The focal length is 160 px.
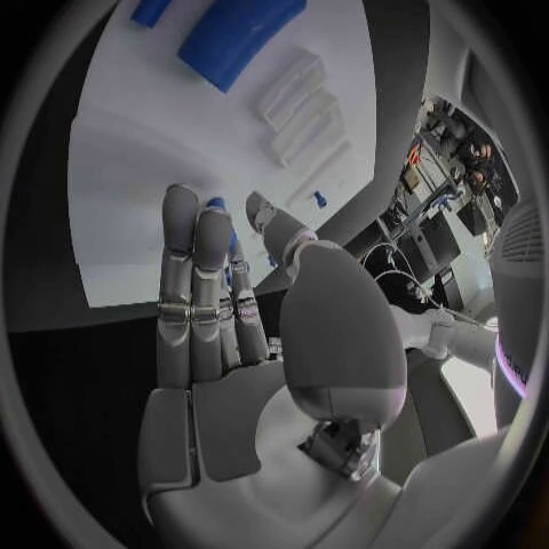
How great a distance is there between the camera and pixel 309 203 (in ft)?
0.735

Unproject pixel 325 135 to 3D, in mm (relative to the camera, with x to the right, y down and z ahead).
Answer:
(59, -117, 130)

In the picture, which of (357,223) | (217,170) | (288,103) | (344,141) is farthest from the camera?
(357,223)

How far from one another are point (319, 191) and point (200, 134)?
174mm

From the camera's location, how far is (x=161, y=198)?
112 millimetres

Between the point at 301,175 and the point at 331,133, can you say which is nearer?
the point at 331,133

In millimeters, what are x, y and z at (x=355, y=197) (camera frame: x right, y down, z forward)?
(195, -140, 301)

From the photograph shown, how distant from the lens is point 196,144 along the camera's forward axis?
0.092m

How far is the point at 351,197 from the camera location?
0.926ft

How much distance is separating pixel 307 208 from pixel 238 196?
0.124 m

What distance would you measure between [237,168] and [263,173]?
0.101 ft

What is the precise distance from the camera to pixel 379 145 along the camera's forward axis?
18.3 centimetres

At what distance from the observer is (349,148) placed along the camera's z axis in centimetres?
16.0

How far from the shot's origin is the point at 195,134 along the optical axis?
8.6 centimetres

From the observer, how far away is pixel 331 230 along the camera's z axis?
399 mm

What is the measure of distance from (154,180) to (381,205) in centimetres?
62.1

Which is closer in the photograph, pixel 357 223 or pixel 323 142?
pixel 323 142

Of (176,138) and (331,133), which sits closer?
(176,138)

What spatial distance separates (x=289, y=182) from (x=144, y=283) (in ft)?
0.742

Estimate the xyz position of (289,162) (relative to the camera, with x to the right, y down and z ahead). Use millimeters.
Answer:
(23, -97, 150)

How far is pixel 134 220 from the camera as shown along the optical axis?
0.104 metres

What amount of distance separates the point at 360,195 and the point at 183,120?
36.1cm

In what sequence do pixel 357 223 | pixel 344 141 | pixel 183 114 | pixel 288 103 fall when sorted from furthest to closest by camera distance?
1. pixel 357 223
2. pixel 344 141
3. pixel 288 103
4. pixel 183 114
